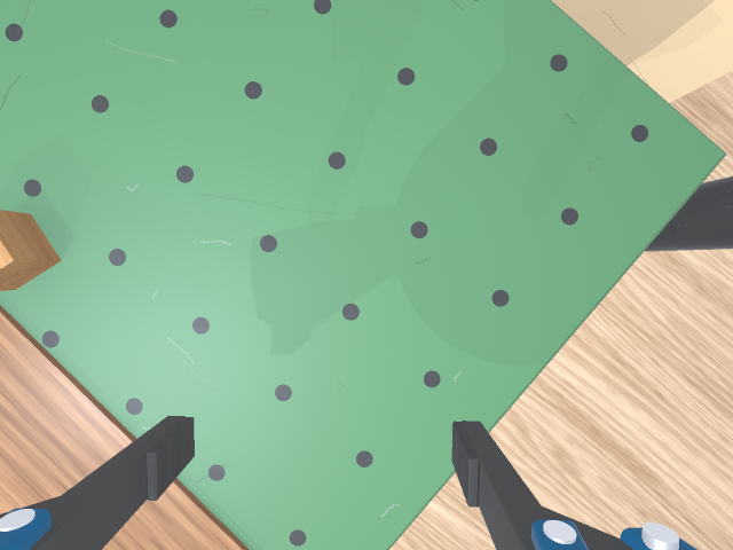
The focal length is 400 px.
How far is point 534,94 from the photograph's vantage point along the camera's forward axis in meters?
0.15

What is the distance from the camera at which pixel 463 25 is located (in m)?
0.15

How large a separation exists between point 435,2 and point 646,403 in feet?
3.01

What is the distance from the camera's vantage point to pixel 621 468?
2.650 feet

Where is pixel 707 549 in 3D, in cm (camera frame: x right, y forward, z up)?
(69.2, 81.5, -55.7)

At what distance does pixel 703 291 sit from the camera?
0.80 meters

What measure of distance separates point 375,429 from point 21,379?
5.32 inches

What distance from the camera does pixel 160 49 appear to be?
0.492 feet

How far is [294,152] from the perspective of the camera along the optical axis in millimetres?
152

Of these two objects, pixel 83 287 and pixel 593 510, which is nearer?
pixel 83 287

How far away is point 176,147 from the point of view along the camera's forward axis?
0.15 m

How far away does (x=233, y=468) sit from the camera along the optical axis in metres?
0.16

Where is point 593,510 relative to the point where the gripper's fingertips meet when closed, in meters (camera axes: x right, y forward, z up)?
(0.471, 0.703, -0.432)

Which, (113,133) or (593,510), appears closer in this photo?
(113,133)

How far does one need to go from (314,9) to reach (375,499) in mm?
188

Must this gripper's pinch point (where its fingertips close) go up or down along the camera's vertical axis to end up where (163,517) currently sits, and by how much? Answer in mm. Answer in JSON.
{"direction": "down", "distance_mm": 49}

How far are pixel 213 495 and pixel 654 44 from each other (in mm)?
340

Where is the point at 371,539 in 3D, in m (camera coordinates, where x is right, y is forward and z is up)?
(0.002, 0.157, -0.103)

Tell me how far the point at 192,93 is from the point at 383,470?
6.34 inches

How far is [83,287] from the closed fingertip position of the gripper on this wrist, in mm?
114

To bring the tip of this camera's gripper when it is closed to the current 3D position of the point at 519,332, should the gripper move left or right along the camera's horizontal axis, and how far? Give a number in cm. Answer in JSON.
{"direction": "right", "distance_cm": 7.1}

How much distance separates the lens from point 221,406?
0.15 m

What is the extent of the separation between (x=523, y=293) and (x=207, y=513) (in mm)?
148

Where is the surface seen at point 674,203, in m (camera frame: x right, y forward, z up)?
(0.117, 0.153, 0.027)

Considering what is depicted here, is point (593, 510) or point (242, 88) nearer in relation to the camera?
point (242, 88)
